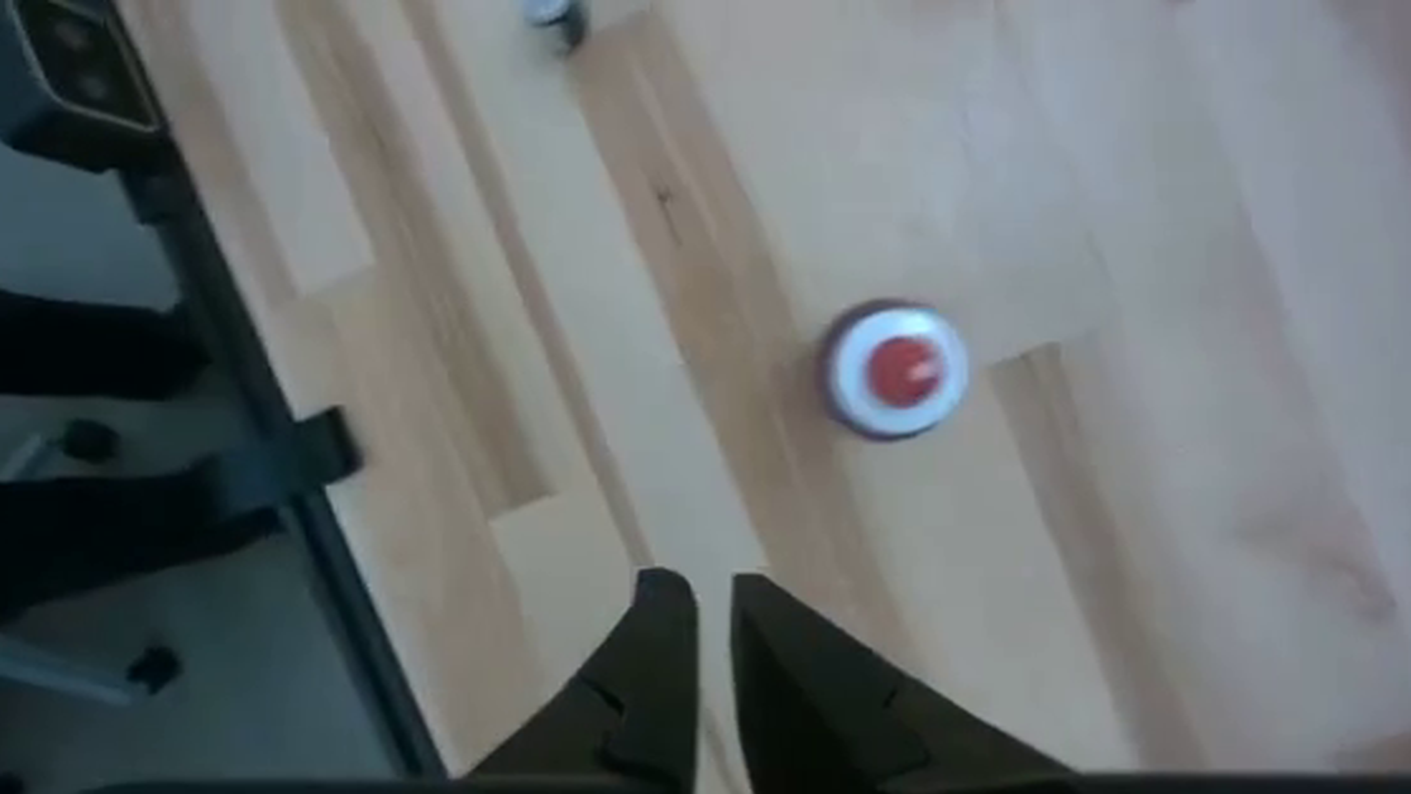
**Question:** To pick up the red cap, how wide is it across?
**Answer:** 0.6 in

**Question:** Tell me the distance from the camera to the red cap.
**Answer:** 6.9 in

